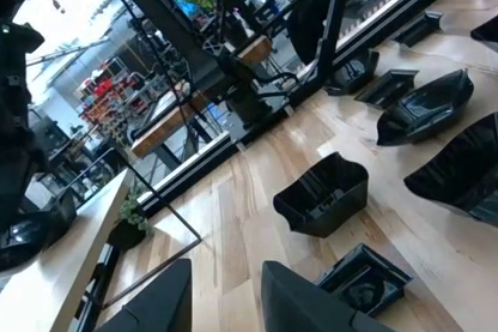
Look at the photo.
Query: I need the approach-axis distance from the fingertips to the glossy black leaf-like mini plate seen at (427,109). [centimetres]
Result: 33.3cm ahead.
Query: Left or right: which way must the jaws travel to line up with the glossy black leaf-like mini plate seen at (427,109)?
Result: right
